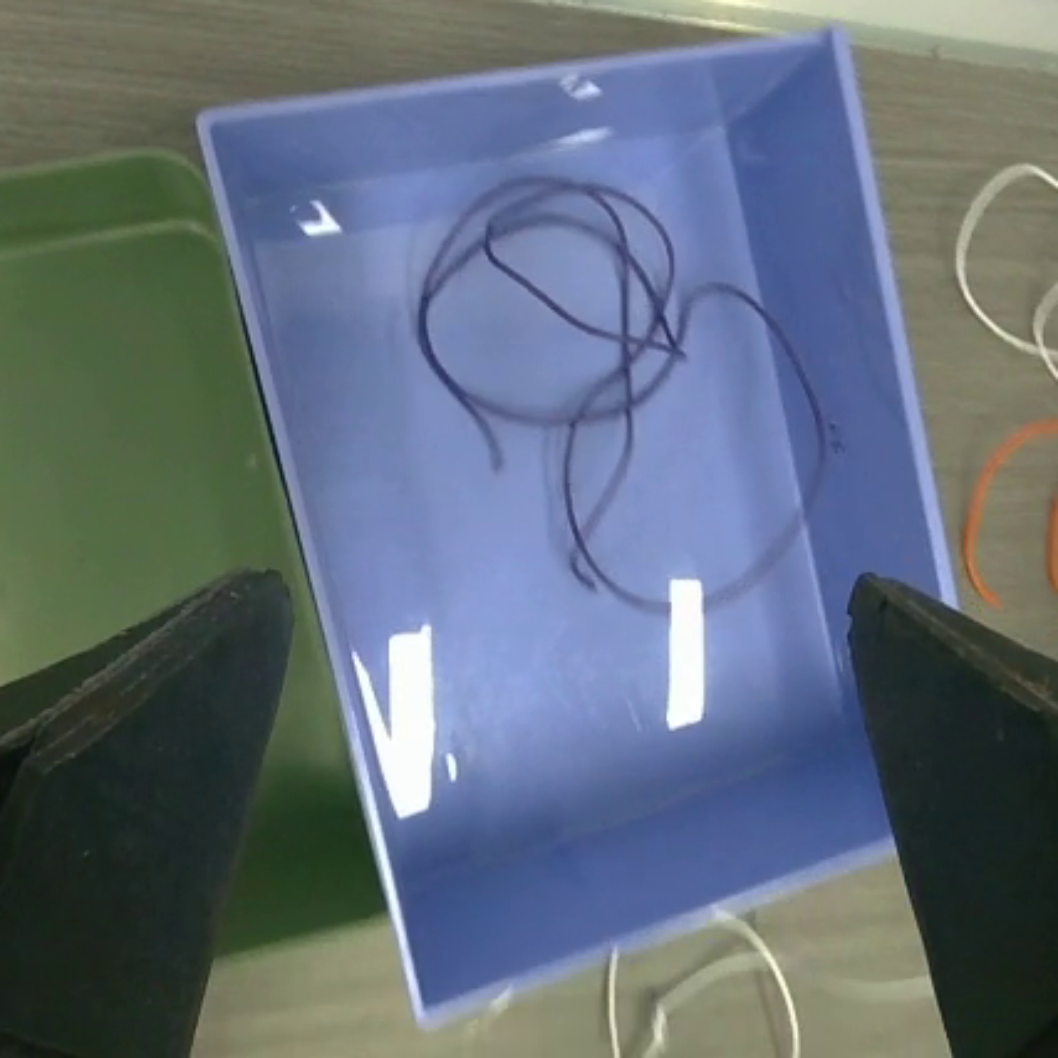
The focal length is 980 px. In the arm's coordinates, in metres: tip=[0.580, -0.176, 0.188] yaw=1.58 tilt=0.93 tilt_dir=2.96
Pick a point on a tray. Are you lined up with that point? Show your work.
Tray: pixel (33, 457)
Where the gripper would land if it went straight down: (446, 543)
Error right in the picture ≈ -0.118 m
Error up in the picture ≈ 0.026 m
Picture right, in the arm's axes = (cos(yaw), sin(yaw)) = (cos(1.58), sin(1.58)) = (-0.009, 1.000)
Picture up, in the arm's axes = (-sin(yaw), cos(yaw)) = (-1.000, -0.009)
Move = error right · picture right + error up · picture up = -0.118 · (-0.009, 1.000) + 0.026 · (-1.000, -0.009) = (-0.025, -0.118) m
Goal = tip + move = (0.580, -0.176) + (-0.025, -0.118) = (0.555, -0.294) m
Distance to move = √((-0.025)² + (-0.118)²) = 0.121 m
Lined up (within 0.02 m)? 0.121 ≥ 0.02, so no
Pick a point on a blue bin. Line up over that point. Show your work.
Blue bin: pixel (590, 766)
Where the gripper would land if it went straight down: (446, 543)
Error right in the picture ≈ 0.048 m
Error up in the picture ≈ -0.074 m
Picture right, in the arm's axes = (cos(yaw), sin(yaw)) = (cos(1.58), sin(1.58)) = (-0.009, 1.000)
Picture up, in the arm's axes = (-sin(yaw), cos(yaw)) = (-1.000, -0.009)
Move = error right · picture right + error up · picture up = 0.048 · (-0.009, 1.000) + (-0.074) · (-1.000, -0.009) = (0.074, 0.049) m
Goal = tip + move = (0.580, -0.176) + (0.074, 0.049) = (0.654, -0.127) m
Distance to move = √(0.074² + 0.049²) = 0.089 m
Already lined up (within 0.02 m)? 0.089 ≥ 0.02, so no
